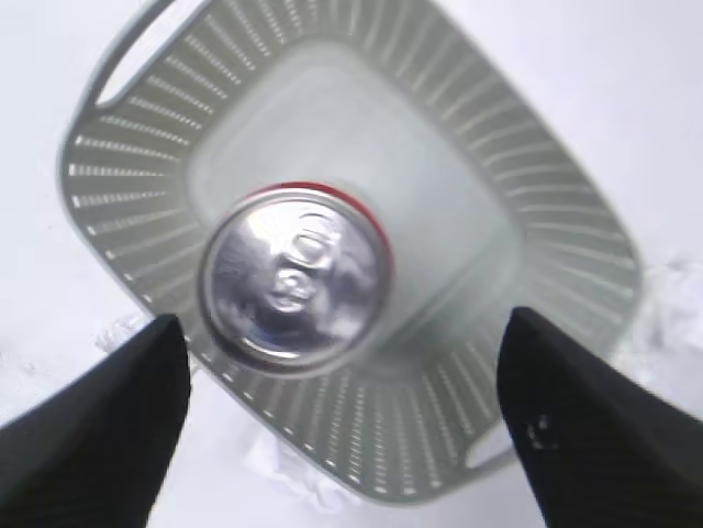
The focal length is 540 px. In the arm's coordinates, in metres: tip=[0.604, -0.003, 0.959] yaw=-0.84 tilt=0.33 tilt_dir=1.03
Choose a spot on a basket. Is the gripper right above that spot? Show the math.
Basket: at (548, 208)
Going straight down, the gripper lands at: (374, 255)
Gap right in the image ≈ 0.079 m
Gap up in the image ≈ 0.028 m
Image right, in the arm's axes = (cos(yaw), sin(yaw)) = (cos(-0.84), sin(-0.84)) = (0.667, -0.745)
Image up, in the arm's axes = (-sin(yaw), cos(yaw)) = (0.745, 0.667)
Move = gap right × image right + gap up × image up = 0.079 × (0.667, -0.745) + 0.028 × (0.745, 0.667) = (0.074, -0.040) m
New position = tip + move = (0.604, -0.003) + (0.074, -0.040) = (0.678, -0.043) m
Length of the move = √(0.074² + (-0.040)²) = 0.084 m
Lined up (within 0.02 m)? 0.084 ≥ 0.02, so no
